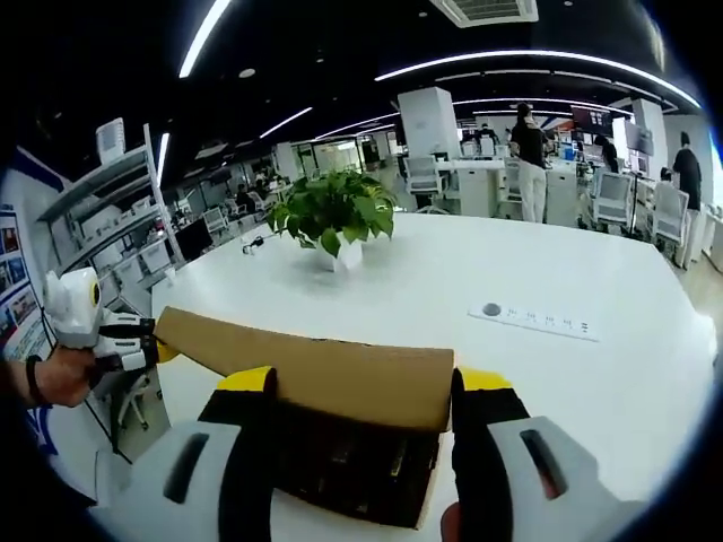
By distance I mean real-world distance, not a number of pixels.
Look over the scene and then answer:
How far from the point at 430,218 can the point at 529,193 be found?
1820 mm

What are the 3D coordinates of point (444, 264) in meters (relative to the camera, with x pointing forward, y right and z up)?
(0.629, 0.225, 0.006)

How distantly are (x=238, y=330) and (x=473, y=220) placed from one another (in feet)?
3.08

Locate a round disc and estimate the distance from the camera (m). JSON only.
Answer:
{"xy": [491, 309], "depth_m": 0.429}

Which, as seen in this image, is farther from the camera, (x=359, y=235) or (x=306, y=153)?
(x=306, y=153)

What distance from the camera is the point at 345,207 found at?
0.60m

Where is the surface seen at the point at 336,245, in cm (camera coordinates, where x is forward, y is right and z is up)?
(57.7, -6.4, 5.2)

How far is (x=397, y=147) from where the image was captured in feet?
17.54

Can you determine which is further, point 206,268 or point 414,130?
point 414,130

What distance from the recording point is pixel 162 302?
834mm

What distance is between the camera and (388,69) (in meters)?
3.11

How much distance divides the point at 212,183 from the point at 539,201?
6903mm

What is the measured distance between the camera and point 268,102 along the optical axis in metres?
3.82

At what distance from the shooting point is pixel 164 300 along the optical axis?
84.1 centimetres

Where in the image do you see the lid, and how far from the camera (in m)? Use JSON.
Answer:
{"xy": [328, 378], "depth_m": 0.110}

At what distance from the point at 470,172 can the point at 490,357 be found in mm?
2865

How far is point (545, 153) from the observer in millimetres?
1714

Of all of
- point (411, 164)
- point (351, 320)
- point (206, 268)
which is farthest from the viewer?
point (411, 164)

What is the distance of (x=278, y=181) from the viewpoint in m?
5.84
